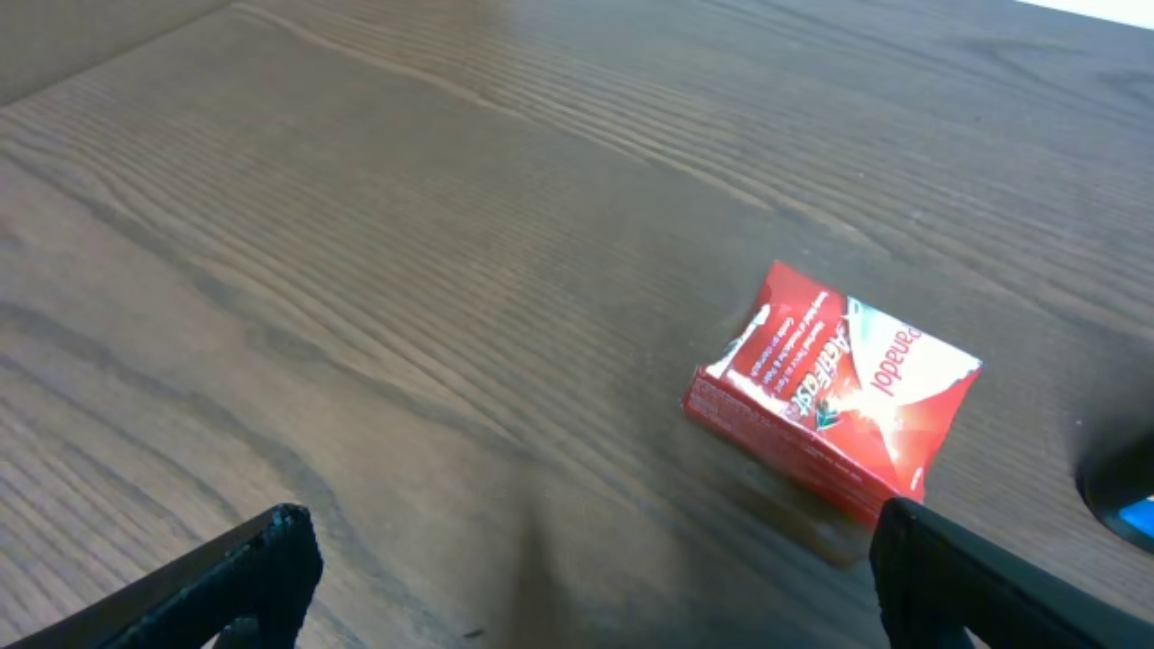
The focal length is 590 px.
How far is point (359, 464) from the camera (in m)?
0.22
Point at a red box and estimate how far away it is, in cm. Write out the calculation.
Pixel: (833, 401)
Endpoints: (731, 348), (937, 448)
Size in the image = sqrt((937 - 731)^2 + (448 - 348)^2) = 229 px
True size ≈ 7.5 cm
Distance = focal length * true size / size in the image = 590 * 7.5 / 229 = 19.3 cm
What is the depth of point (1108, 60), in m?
0.41
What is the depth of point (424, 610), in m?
0.19
